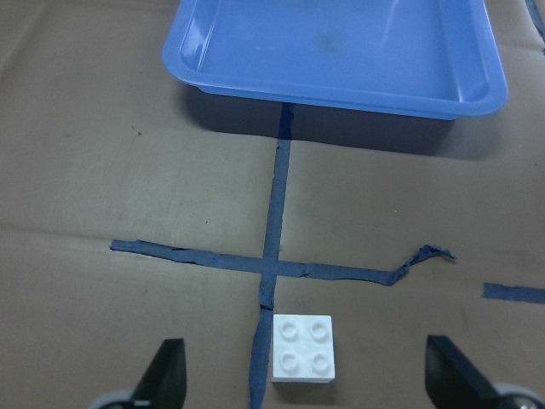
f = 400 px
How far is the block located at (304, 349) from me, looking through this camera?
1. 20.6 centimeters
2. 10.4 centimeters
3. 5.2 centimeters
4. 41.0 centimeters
1
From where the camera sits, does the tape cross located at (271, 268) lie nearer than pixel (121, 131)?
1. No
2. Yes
2
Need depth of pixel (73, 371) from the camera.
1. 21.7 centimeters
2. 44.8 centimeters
1
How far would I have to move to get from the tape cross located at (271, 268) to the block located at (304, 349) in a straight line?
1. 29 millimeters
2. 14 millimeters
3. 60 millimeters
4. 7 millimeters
3
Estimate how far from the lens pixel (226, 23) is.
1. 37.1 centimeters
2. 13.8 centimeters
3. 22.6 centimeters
1
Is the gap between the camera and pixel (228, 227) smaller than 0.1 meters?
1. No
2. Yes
1
